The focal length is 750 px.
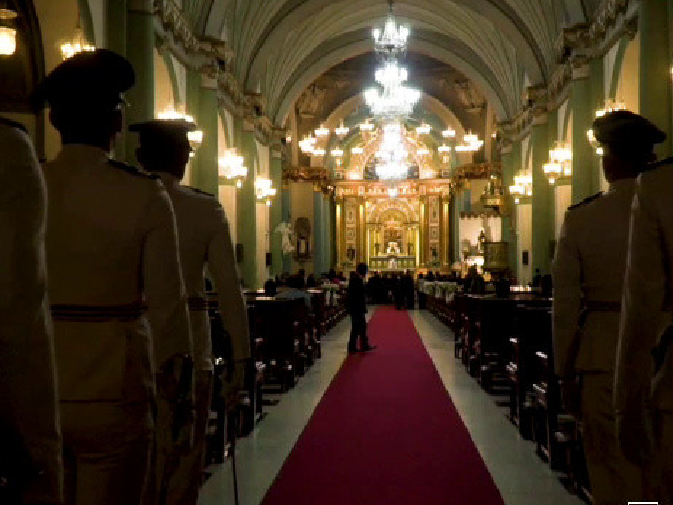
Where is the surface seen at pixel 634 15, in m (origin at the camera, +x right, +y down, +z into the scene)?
(4.73, -3.77, 12.00)

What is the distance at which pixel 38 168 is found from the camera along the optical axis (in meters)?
1.57

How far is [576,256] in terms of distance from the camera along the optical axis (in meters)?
3.58

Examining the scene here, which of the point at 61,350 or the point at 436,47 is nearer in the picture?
the point at 61,350

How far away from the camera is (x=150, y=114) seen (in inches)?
427

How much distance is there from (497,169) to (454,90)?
4404 millimetres

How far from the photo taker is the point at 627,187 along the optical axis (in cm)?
341

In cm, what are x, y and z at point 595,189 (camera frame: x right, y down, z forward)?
(503, -122, 1470)

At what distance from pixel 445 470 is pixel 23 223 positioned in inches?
180

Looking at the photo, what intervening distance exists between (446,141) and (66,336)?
116 ft

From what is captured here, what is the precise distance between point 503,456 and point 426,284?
20.8m

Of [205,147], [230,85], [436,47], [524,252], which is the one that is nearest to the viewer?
[205,147]

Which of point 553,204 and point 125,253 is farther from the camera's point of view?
point 553,204

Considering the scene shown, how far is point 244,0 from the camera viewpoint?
763 inches

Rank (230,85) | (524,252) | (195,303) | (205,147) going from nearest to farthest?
1. (195,303)
2. (205,147)
3. (230,85)
4. (524,252)

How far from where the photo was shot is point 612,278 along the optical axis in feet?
11.5

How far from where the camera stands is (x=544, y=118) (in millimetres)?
20480

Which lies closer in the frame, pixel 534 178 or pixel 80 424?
pixel 80 424

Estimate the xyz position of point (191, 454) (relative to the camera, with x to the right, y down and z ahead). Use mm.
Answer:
(-604, 839, 3129)

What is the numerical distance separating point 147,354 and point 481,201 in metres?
23.7

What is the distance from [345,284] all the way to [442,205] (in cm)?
1276

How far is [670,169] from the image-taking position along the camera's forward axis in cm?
240

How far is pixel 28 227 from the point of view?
153 cm
